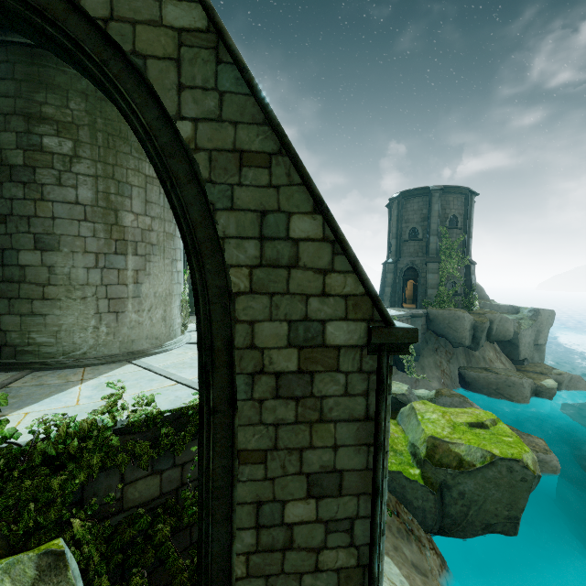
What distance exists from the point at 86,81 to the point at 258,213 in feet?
24.6

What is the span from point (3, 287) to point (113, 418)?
5.53 m

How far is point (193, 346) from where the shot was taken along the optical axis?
9602mm

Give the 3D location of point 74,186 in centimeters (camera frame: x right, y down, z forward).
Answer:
(-533, -260, 715)

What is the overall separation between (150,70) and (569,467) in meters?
25.2

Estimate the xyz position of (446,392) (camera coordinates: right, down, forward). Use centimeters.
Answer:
(724, 469, 1383)

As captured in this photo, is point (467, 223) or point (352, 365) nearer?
point (352, 365)

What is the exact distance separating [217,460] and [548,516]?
553 inches

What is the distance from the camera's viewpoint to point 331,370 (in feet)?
11.1

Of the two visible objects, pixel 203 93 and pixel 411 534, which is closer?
pixel 203 93

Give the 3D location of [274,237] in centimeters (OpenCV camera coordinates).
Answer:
(-21, -61, 321)

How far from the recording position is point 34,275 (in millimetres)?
6984

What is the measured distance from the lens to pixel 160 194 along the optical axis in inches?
344

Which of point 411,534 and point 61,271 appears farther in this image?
point 411,534

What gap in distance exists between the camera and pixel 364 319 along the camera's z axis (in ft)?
11.1

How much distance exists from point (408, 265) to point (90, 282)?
22.6 meters

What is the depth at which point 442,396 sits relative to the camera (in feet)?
44.2

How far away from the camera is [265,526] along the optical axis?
338 centimetres

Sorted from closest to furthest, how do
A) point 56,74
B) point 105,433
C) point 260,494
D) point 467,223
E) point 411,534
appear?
point 260,494 → point 105,433 → point 56,74 → point 411,534 → point 467,223

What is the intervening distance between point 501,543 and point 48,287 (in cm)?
1513

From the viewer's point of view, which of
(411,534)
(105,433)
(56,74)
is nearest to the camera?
(105,433)

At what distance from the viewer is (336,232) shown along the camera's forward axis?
3.26 metres

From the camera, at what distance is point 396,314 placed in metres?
19.0
